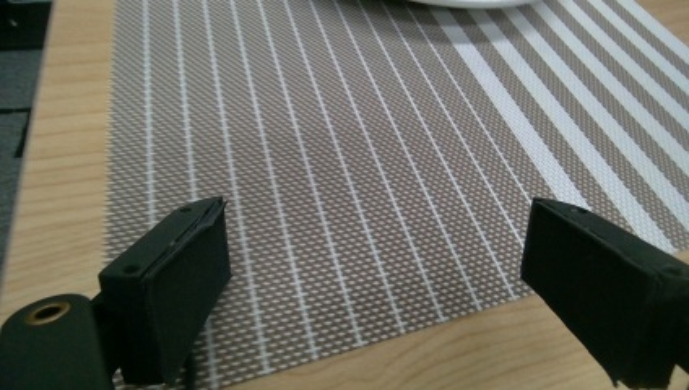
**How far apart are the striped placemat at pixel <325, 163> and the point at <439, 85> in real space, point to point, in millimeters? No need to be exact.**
69 mm

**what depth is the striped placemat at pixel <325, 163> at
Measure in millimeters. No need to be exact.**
127 mm

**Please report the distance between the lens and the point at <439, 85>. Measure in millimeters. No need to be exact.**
158 mm

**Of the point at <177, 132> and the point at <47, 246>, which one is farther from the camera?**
the point at <177, 132>

